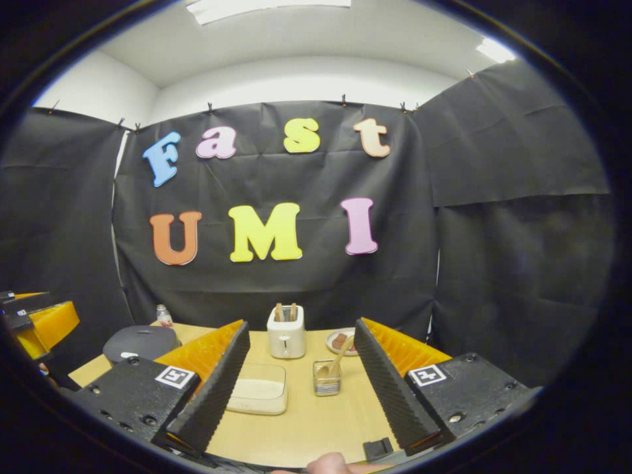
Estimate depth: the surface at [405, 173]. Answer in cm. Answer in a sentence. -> From where the picture was taken, the surface at [405, 173] is about 107.0 cm away.
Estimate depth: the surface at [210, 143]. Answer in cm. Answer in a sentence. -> From where the picture was taken, the surface at [210, 143] is about 97.3 cm away.
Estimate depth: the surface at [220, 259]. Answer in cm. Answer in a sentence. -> From where the picture was taken, the surface at [220, 259] is about 95.5 cm away.
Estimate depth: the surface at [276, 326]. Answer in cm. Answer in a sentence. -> From where the picture was taken, the surface at [276, 326] is about 62.6 cm away.
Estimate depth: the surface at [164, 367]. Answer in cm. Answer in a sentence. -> From where the picture was taken, the surface at [164, 367] is about 5.6 cm away.
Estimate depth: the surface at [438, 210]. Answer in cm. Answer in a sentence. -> From where the picture was taken, the surface at [438, 210] is about 102.1 cm away.
